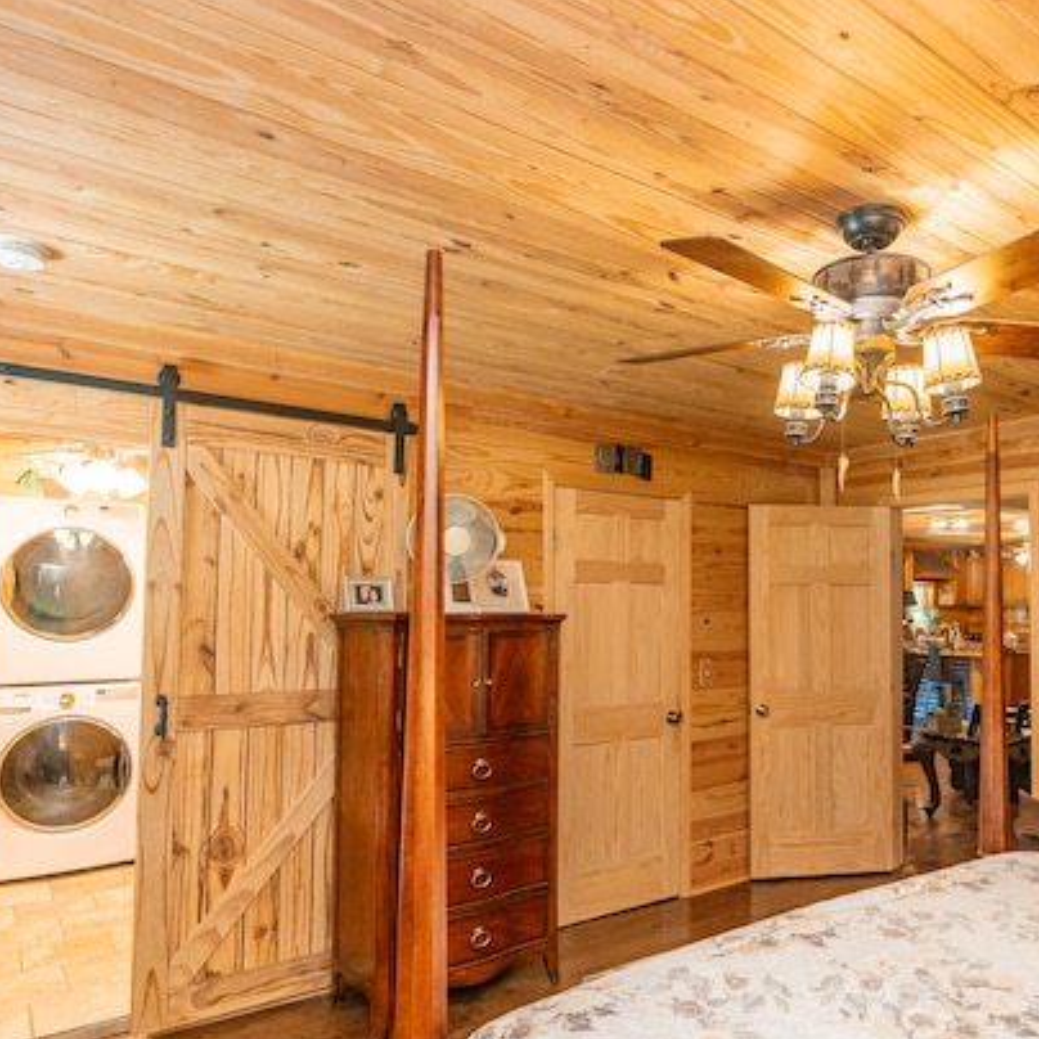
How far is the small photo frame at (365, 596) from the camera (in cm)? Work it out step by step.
Endpoints: (341, 593), (395, 593)
Real span ~ 20.2 cm
Apparent span = 395 - 341 = 54 px
Focal length ~ 870 px
Depth = focal length * real span / apparent span = 870 * 20.2 / 54 = 325.4 cm
